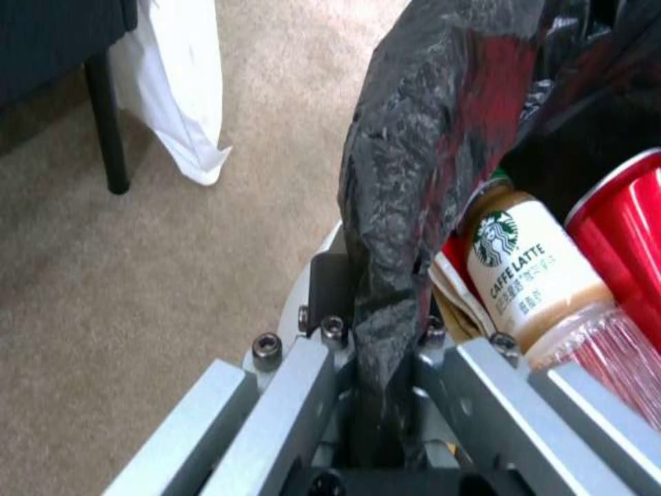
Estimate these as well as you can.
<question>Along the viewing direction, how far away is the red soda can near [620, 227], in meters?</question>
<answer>The depth is 0.153 m.</answer>
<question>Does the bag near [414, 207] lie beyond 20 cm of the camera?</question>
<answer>no</answer>
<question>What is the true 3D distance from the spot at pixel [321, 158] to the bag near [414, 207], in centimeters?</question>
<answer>Around 52.9 cm, point to point.</answer>
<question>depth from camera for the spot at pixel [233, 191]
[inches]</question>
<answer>Approximately 20.2 in.</answer>
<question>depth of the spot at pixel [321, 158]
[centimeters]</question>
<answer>The depth is 60.5 cm.</answer>
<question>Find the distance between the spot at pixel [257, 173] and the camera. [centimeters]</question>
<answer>I'd estimate 54.2 cm.</answer>
